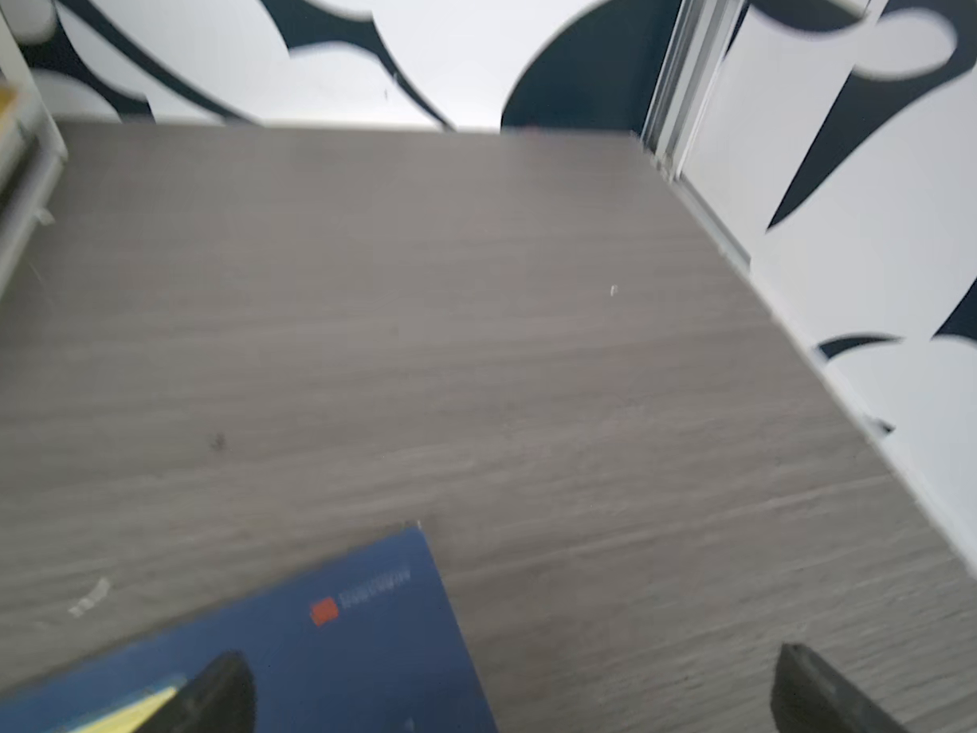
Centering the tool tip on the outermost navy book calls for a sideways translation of 2.3 inches to the left.
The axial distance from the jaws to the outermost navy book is 1.3 inches.
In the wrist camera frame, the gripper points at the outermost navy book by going down.
